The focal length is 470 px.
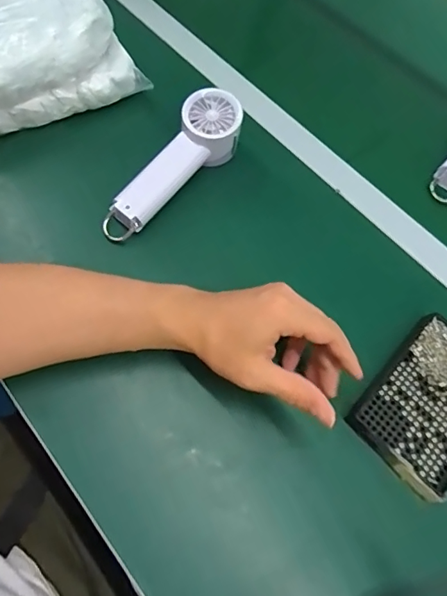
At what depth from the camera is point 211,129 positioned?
1.572 ft

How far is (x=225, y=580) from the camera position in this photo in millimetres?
412

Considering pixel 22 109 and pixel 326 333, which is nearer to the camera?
pixel 326 333

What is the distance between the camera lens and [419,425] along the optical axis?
1.477ft

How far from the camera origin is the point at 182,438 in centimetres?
41.9

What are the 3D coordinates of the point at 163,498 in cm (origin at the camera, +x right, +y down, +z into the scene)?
(-5.2, 16.0, 40.6)

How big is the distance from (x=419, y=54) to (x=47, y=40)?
990 mm

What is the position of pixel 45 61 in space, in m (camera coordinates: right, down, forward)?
(-0.184, -0.244, 0.440)

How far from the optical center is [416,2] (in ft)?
3.33

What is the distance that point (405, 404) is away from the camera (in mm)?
453

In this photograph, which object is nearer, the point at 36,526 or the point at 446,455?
the point at 446,455

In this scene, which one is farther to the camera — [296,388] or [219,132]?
[219,132]

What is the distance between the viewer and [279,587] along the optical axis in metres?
0.42

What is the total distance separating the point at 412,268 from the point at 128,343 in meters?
0.33

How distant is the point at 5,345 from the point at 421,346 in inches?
14.54

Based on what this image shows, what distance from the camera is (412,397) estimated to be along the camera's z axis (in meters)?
0.46

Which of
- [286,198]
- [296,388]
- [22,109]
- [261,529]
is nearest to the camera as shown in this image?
[296,388]

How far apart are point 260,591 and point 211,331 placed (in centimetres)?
21.4

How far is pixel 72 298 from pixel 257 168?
0.28 meters

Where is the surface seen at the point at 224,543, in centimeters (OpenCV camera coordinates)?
(-0.2, 19.4, 41.5)

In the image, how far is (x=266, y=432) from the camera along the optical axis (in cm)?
43.5

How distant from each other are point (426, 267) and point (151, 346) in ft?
1.06

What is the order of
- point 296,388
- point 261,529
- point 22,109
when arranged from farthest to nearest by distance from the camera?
point 22,109 > point 261,529 > point 296,388
